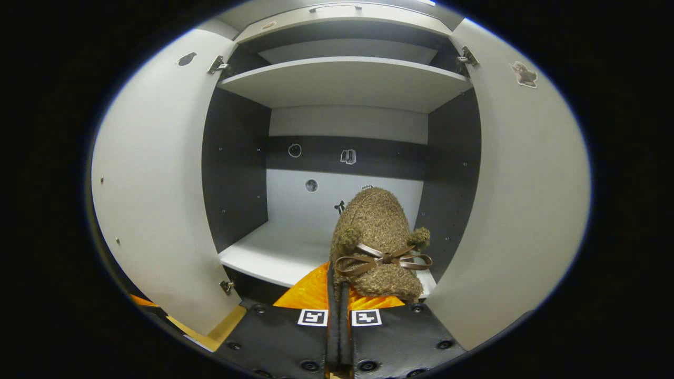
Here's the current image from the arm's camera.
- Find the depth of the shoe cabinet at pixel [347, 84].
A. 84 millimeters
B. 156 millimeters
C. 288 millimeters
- C
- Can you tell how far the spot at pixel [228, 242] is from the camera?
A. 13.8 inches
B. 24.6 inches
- A
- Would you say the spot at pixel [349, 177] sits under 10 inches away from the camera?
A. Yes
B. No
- B
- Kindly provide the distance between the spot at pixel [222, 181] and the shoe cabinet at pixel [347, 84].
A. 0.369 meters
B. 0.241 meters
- A
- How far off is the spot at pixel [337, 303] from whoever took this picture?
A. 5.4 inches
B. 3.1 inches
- B
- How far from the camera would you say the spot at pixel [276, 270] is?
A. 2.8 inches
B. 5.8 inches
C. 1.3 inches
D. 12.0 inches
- D
